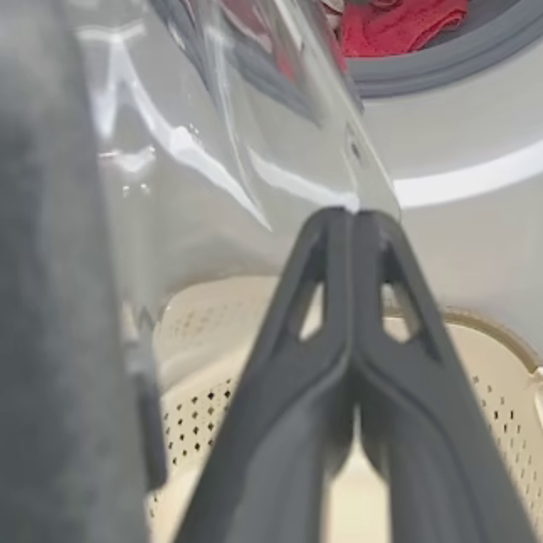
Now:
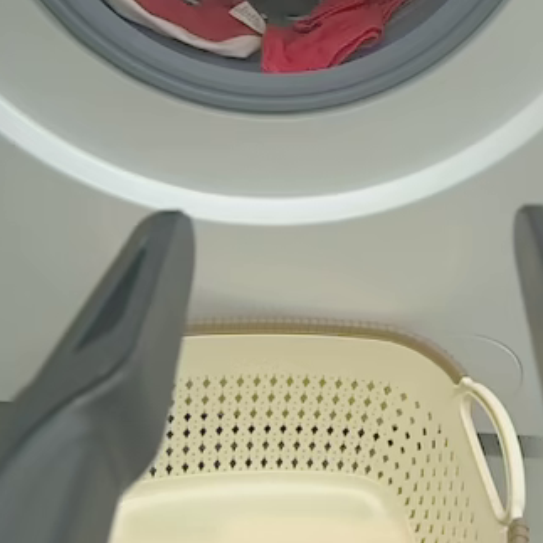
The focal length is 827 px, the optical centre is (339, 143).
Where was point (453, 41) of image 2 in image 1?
[542, 26]
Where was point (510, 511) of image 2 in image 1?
out of view
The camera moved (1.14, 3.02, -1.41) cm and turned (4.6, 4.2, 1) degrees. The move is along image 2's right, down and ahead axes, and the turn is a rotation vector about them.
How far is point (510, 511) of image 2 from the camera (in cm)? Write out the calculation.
Same point in image 1: out of view, so can't triangulate
Depth by eye ~ 45.0 cm
